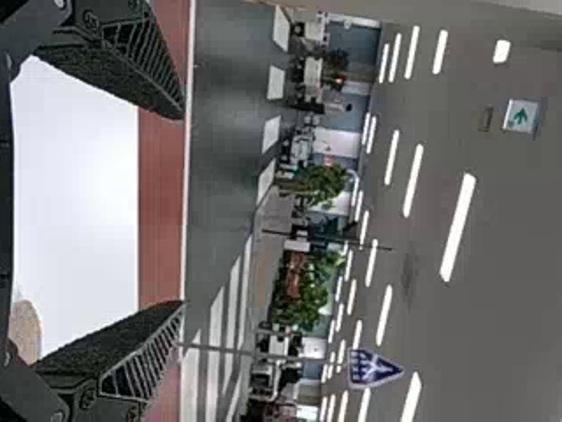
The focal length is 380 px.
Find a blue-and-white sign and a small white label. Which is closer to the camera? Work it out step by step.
Blue-and-white sign: at (371, 371), depth: about 334.8 cm
Small white label: at (522, 113), depth: about 294.0 cm
Comparison: 294.0 < 334.8
Answer: small white label
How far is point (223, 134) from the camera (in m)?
4.220
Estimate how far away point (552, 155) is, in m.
2.770
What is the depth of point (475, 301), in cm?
371.1
